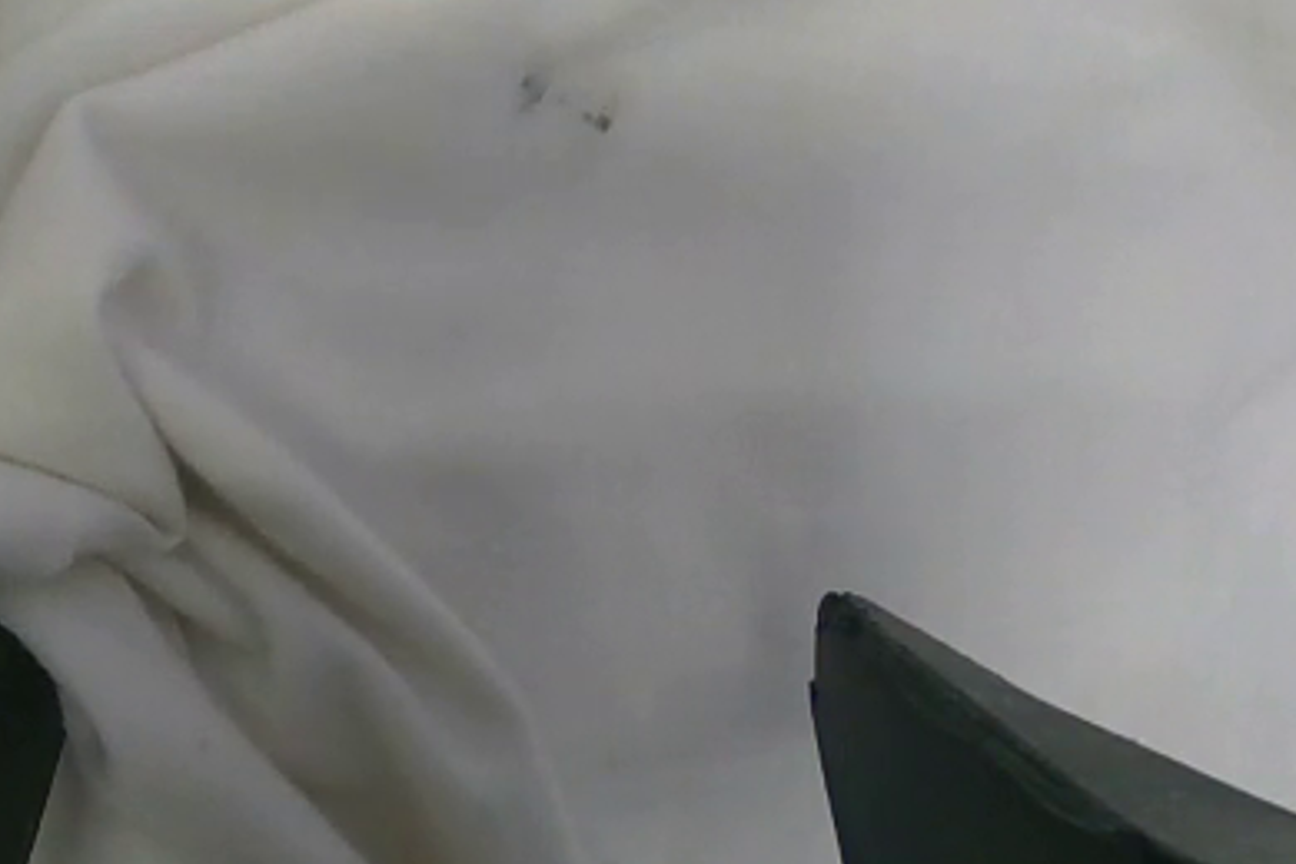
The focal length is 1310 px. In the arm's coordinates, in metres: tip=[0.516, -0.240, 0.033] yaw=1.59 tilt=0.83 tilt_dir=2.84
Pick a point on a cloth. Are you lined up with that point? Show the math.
Cloth: at (383, 197)
Where the gripper would land if lowered vertically: (427, 612)
Error right in the image ≈ -0.003 m
Error up in the image ≈ 0.048 m
Image right, in the arm's axes = (cos(yaw), sin(yaw)) = (cos(1.59), sin(1.59)) = (-0.019, 1.000)
Image up, in the arm's axes = (-sin(yaw), cos(yaw)) = (-1.000, -0.019)
Move = error right × image right + error up × image up = -0.003 × (-0.019, 1.000) + 0.048 × (-1.000, -0.019) = (-0.048, -0.004) m
New position = tip + move = (0.516, -0.240) + (-0.048, -0.004) = (0.468, -0.244) m
Length of the move = √((-0.048)² + (-0.004)²) = 0.048 m
Lined up (within 0.02 m)? 0.048 ≥ 0.02, so no
